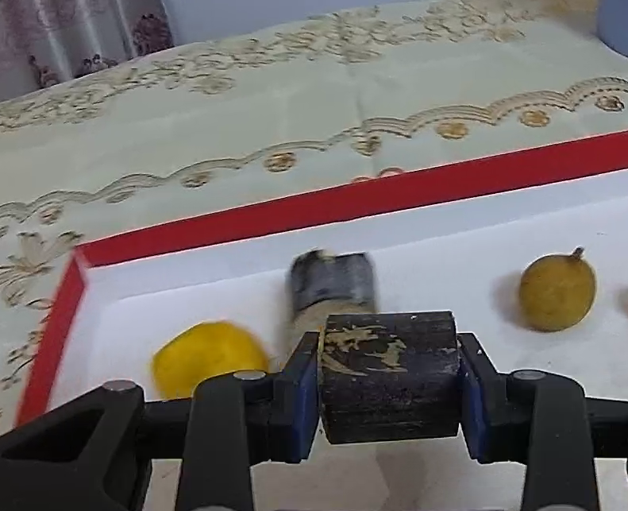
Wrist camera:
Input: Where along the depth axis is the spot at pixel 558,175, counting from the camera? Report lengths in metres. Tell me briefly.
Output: The camera sees the spot at pixel 558,175 at a depth of 0.259 m.
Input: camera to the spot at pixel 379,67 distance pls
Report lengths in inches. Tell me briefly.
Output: The distance between the lens and the spot at pixel 379,67 is 17.1 in.
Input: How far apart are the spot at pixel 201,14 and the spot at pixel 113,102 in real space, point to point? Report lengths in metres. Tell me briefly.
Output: The spot at pixel 201,14 and the spot at pixel 113,102 are 0.845 m apart.
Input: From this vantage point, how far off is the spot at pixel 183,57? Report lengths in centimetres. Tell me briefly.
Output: In this image, the depth of the spot at pixel 183,57 is roughly 53.0 cm.
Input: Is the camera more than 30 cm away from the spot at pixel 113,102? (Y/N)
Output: Y
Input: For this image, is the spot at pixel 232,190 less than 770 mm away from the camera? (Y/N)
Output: Y
